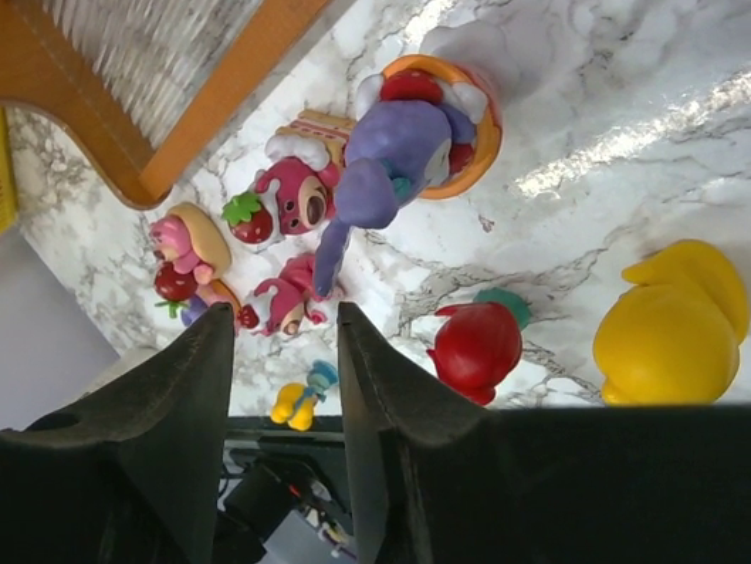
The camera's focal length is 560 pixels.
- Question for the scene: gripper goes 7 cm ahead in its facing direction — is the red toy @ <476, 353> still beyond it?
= No
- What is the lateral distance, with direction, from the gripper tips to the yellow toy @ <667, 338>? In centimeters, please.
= right by 11.4
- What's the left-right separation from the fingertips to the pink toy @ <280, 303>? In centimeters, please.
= left by 0.9
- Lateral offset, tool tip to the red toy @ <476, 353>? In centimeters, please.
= right by 7.6
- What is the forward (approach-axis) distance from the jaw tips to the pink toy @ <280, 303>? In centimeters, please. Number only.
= 9.6
